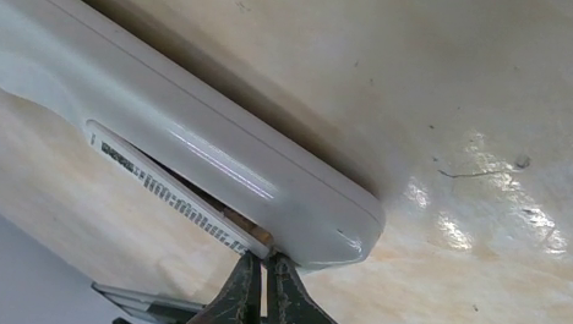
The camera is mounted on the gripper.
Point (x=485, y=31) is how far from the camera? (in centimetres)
8.3 centimetres
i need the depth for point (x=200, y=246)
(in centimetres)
26.6 centimetres
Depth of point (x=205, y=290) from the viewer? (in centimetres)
35.1 centimetres
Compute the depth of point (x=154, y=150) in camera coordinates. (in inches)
5.2 inches
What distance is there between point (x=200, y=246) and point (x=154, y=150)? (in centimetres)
14.3 centimetres
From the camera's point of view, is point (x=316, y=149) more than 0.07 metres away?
Yes
